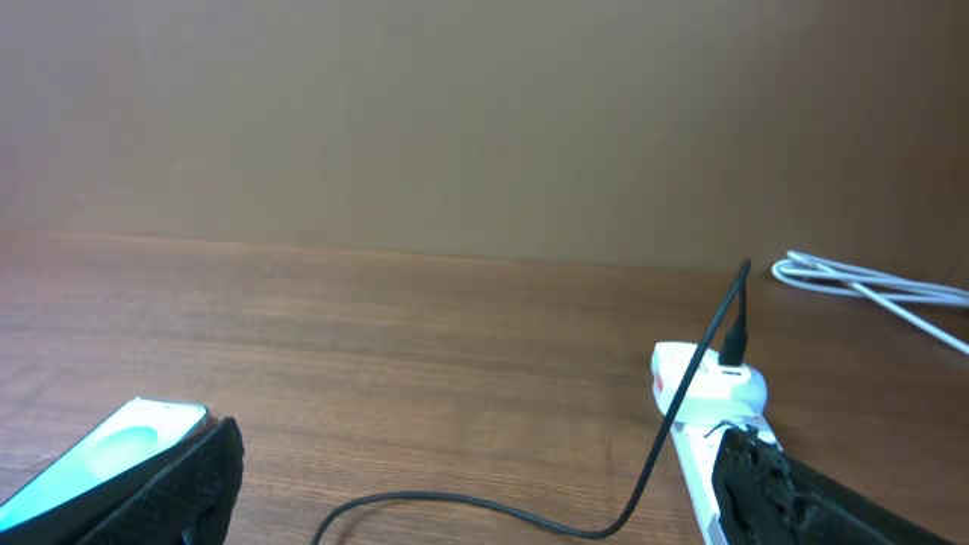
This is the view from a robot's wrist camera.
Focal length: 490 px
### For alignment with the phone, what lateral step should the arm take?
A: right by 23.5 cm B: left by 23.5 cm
B

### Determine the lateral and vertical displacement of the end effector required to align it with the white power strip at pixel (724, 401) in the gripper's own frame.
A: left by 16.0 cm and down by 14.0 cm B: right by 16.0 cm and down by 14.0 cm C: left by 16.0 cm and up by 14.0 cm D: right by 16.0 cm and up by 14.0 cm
B

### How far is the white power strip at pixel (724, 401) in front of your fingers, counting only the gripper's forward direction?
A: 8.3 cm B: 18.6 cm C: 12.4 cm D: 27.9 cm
B

